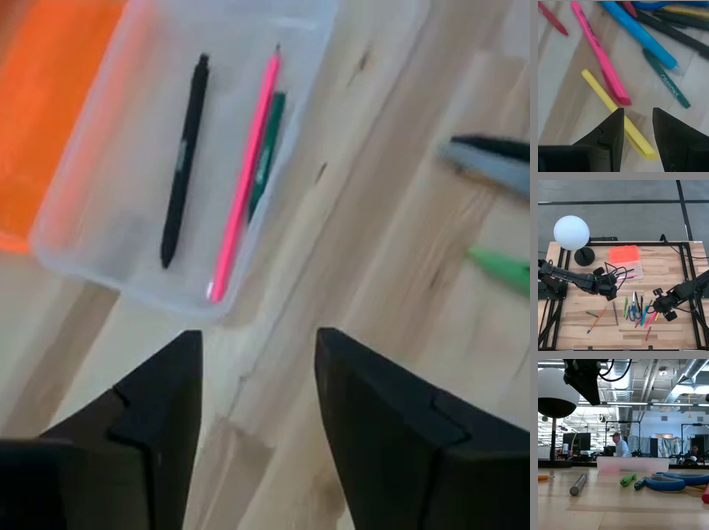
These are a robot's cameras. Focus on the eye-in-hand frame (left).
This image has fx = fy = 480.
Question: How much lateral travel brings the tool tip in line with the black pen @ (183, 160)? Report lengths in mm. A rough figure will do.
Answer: 33 mm to the left

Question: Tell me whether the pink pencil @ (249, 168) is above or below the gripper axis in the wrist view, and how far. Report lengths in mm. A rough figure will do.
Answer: 14 mm up

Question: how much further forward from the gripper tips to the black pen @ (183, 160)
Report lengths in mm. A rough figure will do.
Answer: about 212 mm

